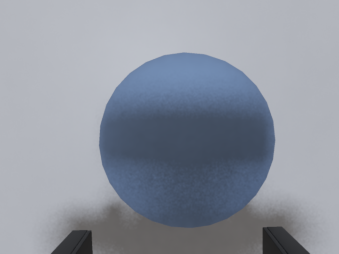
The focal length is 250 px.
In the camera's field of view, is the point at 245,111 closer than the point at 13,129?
Yes

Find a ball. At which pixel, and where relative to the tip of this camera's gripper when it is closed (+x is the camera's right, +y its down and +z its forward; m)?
(187, 140), offset (0.002, -0.040, -0.025)

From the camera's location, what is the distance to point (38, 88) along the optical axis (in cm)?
13.0

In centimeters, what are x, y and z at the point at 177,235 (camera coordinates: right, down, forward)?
(0.4, 6.0, 13.7)

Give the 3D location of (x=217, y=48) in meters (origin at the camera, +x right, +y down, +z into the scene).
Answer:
(0.025, -0.041, 0.130)

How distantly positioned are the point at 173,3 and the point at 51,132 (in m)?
0.093

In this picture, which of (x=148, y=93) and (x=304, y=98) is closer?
(x=148, y=93)

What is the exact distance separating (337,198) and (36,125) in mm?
169

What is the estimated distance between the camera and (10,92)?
0.130 metres

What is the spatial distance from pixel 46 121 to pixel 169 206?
0.092 m

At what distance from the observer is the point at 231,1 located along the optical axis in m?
0.128

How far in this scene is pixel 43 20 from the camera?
12.7cm

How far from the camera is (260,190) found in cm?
13.6

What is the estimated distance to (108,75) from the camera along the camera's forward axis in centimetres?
13.0

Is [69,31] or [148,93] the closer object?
[148,93]

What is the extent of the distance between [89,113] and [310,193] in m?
0.128

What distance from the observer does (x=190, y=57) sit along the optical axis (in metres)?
0.081

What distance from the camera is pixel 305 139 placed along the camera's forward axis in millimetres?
134
